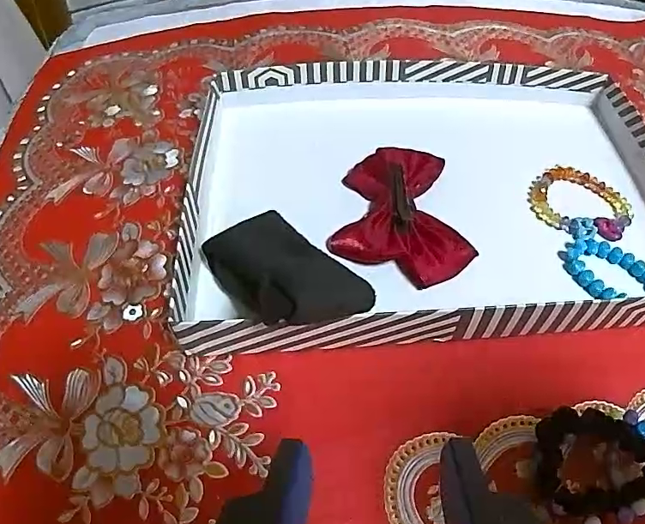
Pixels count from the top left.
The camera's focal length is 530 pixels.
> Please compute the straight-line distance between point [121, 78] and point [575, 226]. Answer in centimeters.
Somewhere around 42.3 cm.
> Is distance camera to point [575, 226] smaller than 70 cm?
Yes
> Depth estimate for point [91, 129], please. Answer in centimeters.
The camera is 42.2 cm from point [91, 129].
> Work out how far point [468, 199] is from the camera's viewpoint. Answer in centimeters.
Roughly 34.3 cm from the viewpoint.
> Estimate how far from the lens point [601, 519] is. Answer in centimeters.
21.3 cm or so.
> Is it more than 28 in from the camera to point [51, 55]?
No
